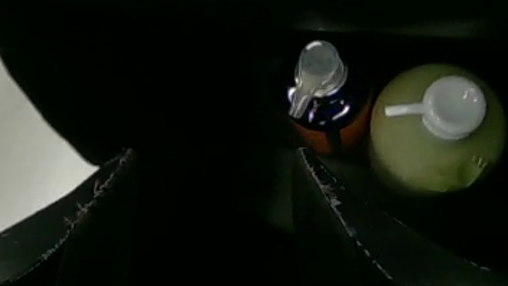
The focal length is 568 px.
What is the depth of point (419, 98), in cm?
30.4
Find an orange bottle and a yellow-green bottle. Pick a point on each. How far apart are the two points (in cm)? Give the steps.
Orange bottle: at (320, 107), depth ≈ 30.9 cm
Yellow-green bottle: at (436, 133), depth ≈ 28.7 cm
Offset in the image plane ≈ 5.7 cm
Depth offset = 30.9 − 28.7 = 2.2 cm
Distance = √(offset in the image plane² + depth offset²) = √(5.7² + 2.2²) = 6.1 cm
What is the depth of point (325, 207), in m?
0.10
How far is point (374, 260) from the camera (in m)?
0.08
